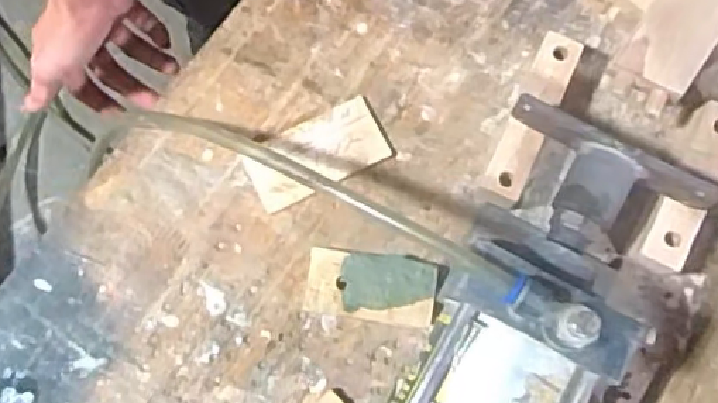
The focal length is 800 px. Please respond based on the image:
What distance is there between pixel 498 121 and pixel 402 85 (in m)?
0.068

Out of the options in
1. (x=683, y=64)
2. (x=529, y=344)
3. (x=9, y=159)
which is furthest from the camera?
(x=9, y=159)

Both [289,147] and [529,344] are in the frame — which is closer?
[529,344]

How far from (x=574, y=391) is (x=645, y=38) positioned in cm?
21.5

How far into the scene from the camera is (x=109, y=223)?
51.6 cm

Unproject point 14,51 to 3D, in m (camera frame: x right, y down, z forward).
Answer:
(-0.588, -0.257, 1.332)

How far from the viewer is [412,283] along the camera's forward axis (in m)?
0.496

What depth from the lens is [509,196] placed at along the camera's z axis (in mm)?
494

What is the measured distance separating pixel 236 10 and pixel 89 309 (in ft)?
0.730

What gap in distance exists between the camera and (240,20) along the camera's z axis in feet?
1.780

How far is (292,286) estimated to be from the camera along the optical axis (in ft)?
1.682

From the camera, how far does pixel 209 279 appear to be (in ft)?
1.675

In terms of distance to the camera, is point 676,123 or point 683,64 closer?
point 683,64

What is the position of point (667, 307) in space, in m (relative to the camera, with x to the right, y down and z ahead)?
(0.196, 0.068, 0.517)

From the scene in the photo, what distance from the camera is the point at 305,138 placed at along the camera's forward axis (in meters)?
0.524

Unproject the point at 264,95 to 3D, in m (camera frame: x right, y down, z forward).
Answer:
(-0.064, -0.072, 0.534)

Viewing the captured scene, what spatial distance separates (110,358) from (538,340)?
0.267 meters

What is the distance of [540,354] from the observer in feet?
1.350

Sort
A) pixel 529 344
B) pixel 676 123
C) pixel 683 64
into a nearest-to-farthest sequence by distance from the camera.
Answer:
pixel 529 344 < pixel 683 64 < pixel 676 123

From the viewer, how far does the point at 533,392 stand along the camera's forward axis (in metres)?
0.410

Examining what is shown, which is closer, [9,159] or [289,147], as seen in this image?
[289,147]

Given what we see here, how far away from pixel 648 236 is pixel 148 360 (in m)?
0.319
